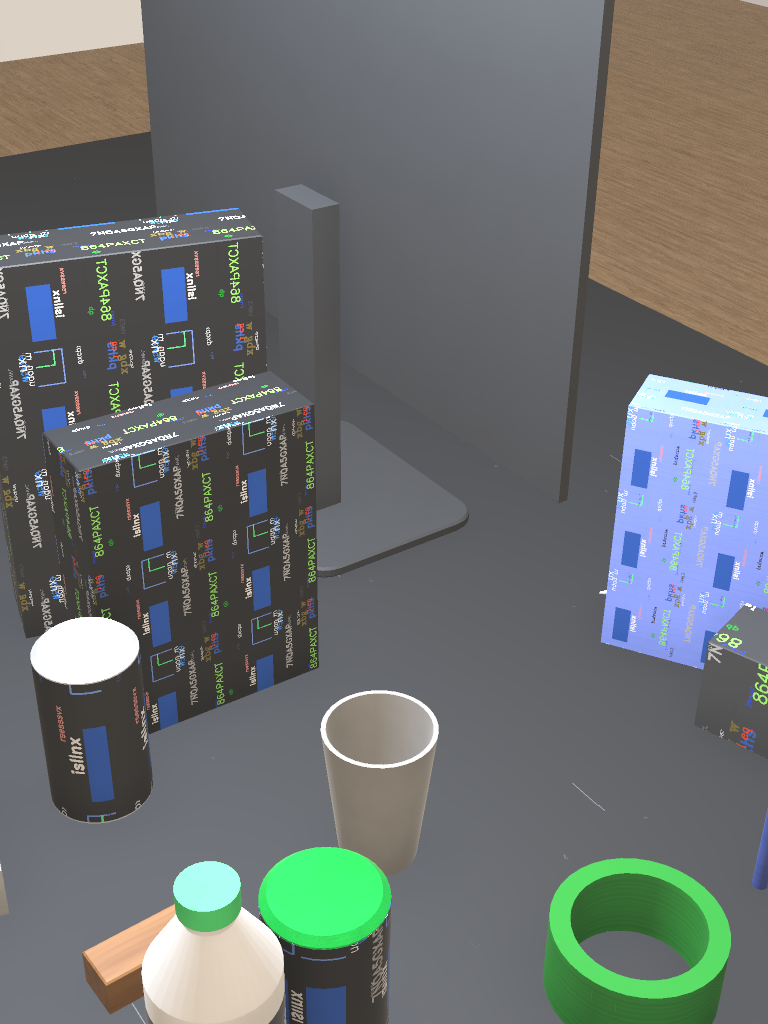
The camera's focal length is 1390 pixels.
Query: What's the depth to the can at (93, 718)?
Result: About 84.6 cm
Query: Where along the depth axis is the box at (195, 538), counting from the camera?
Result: About 91.3 cm
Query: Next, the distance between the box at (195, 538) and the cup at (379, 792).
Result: About 21.5 cm
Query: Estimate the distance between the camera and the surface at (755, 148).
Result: About 426.8 cm
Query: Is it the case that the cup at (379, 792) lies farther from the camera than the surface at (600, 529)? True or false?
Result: False
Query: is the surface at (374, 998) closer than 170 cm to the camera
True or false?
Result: True
